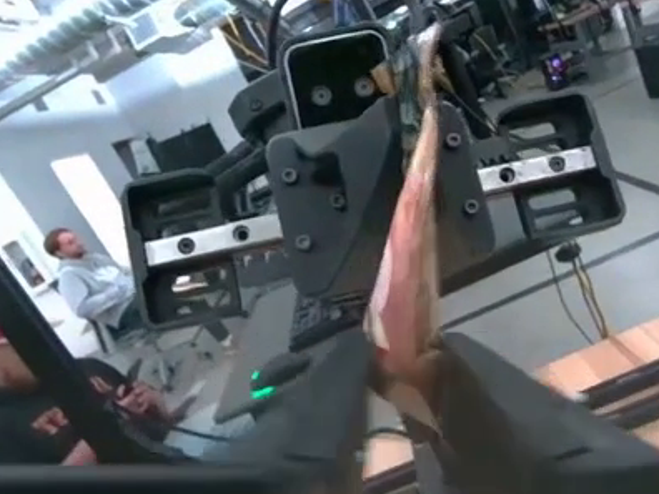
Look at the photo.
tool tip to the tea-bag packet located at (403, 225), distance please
2.7 cm.
